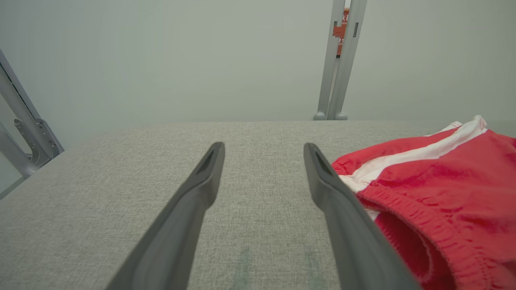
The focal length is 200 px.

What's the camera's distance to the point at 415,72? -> The point at 415,72 sits about 0.563 m away.
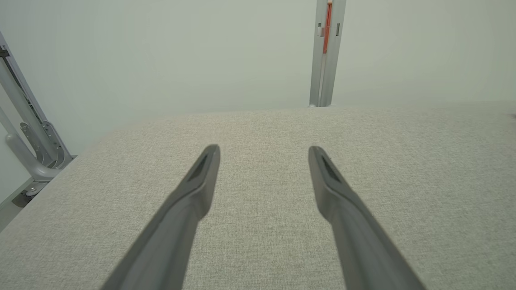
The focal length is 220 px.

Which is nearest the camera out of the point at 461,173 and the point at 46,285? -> Looks like the point at 46,285.
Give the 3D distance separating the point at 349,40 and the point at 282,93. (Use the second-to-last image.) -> Somewhere around 0.232 m.
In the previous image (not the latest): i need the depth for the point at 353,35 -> About 0.518 m from the camera.
